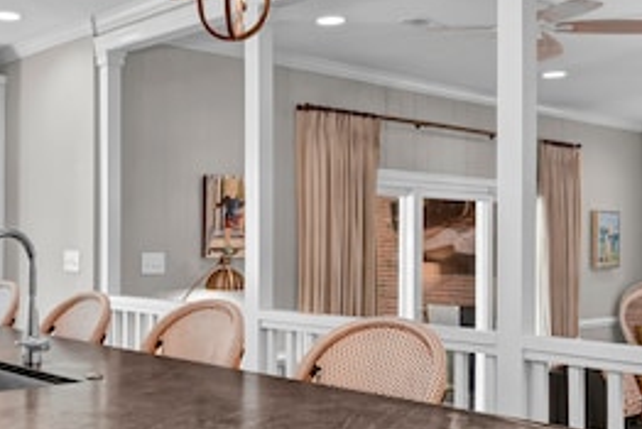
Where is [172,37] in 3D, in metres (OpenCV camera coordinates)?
(-0.75, -0.89, 4.42)

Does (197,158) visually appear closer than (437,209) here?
Yes

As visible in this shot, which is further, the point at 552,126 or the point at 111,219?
the point at 552,126

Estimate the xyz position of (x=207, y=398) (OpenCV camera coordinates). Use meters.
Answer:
(-0.25, 0.40, 1.88)

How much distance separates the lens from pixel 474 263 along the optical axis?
7274 millimetres

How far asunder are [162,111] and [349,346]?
3250mm

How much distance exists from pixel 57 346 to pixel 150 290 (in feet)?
8.18

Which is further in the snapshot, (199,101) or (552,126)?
(552,126)

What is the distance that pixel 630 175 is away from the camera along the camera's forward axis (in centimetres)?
924

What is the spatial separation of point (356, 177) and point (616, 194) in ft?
12.8

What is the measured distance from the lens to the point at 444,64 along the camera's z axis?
6.25 metres

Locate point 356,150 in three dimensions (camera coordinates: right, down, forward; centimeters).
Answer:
(21, -42, 605)

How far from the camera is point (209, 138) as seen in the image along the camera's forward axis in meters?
5.51

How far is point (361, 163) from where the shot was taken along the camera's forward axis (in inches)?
239

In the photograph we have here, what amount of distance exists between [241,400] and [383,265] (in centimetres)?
454

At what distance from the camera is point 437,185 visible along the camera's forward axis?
270 inches

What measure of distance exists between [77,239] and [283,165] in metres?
1.46

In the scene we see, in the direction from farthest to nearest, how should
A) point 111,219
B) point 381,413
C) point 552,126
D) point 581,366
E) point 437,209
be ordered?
point 552,126
point 437,209
point 111,219
point 581,366
point 381,413

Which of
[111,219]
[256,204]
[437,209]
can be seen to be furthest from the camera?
[437,209]

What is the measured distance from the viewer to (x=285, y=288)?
5.65 m

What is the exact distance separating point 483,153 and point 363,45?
2.10m

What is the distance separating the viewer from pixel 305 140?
225 inches

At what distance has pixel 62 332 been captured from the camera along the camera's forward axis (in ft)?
10.6
